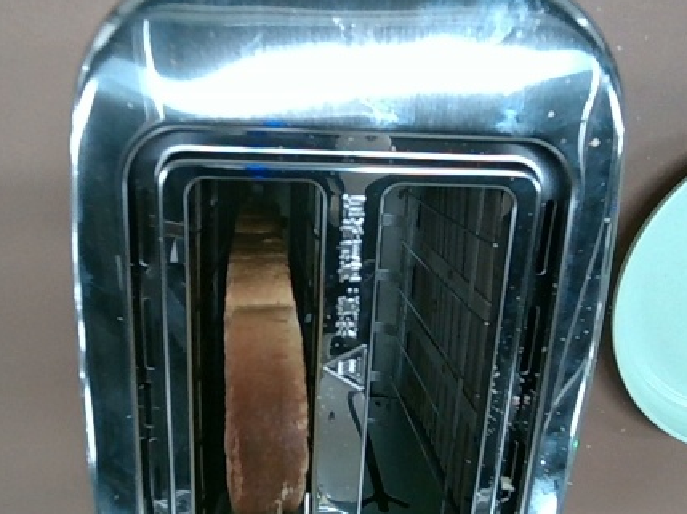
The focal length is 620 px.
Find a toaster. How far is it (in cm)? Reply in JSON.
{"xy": [420, 111], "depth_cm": 15.8}
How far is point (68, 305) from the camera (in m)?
0.358
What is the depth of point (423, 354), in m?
0.261
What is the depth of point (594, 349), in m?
0.186
